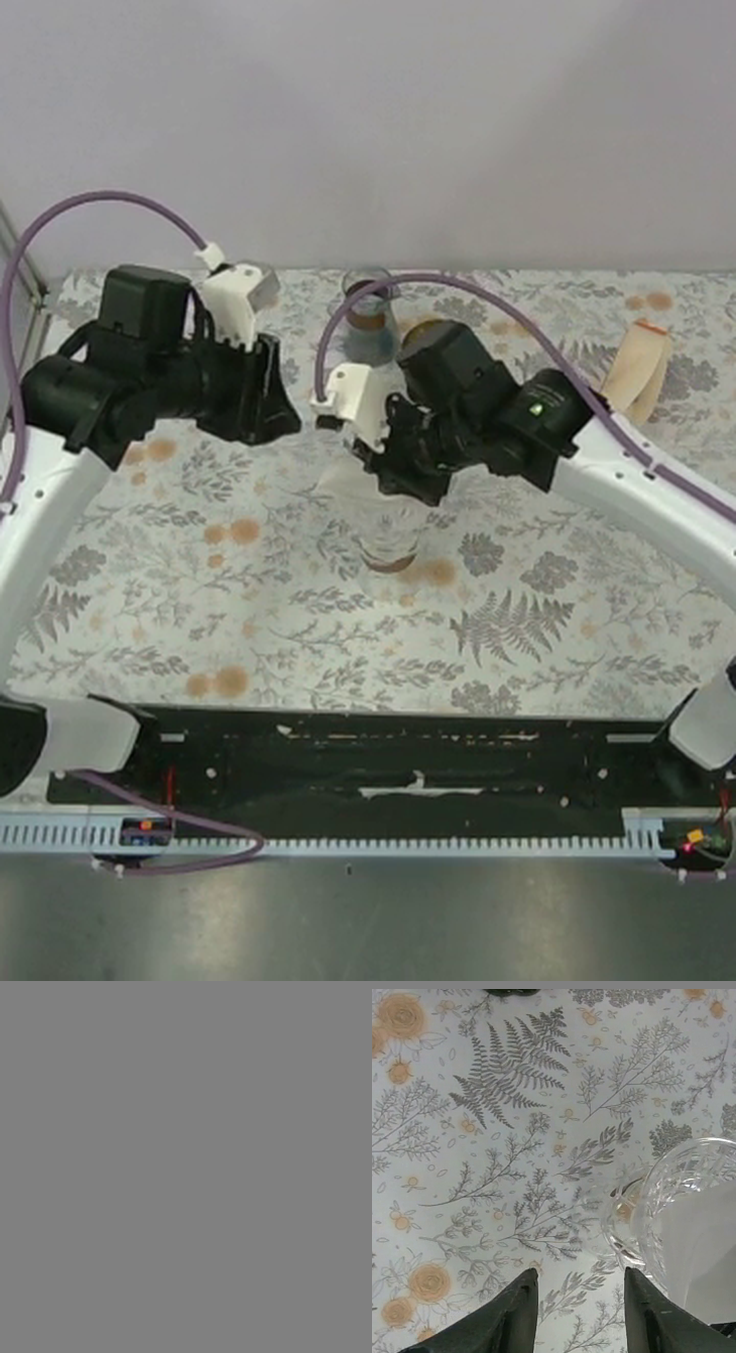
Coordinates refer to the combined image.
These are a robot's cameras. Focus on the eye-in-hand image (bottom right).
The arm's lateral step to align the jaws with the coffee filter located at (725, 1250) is 8 cm right.
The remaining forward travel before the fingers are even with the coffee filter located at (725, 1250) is 5 cm.
